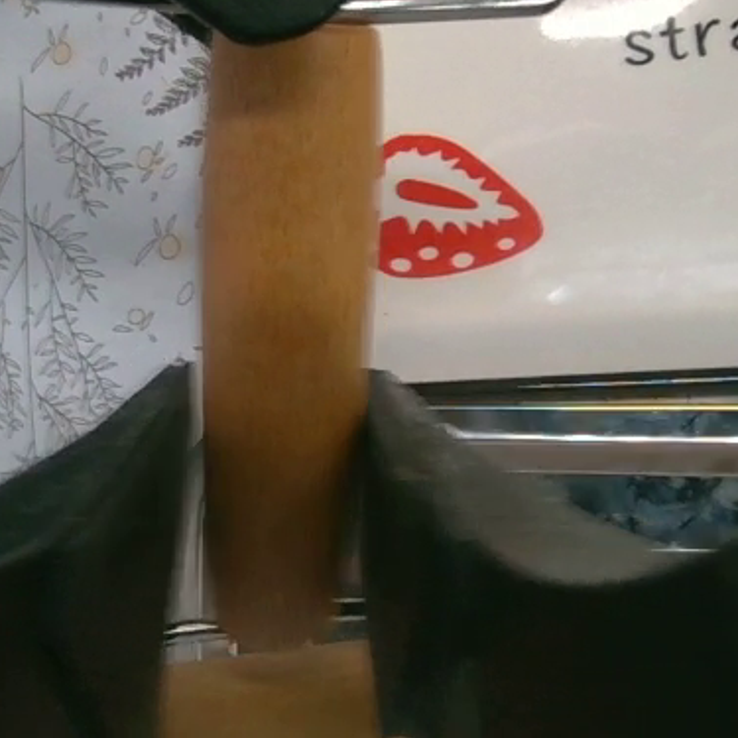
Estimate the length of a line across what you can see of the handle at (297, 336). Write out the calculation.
Real size ≈ 2.1 cm
Edges: (203, 332), (364, 340)
Apparent size = sqrt((364 - 203)^2 + (340 - 332)^2) = 161 px
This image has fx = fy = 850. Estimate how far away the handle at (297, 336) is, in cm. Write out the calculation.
Distance from the camera = focal length * real size / apparent size = 850 * 2.1 / 161 = 11.1 cm
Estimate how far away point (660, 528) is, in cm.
23.9
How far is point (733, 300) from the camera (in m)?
0.241
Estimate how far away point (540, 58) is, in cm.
26.5
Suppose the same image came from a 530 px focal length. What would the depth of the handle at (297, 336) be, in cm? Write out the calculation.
Distance from the camera = focal length * real size / apparent size = 530 * 2.1 / 161 = 6.9 cm
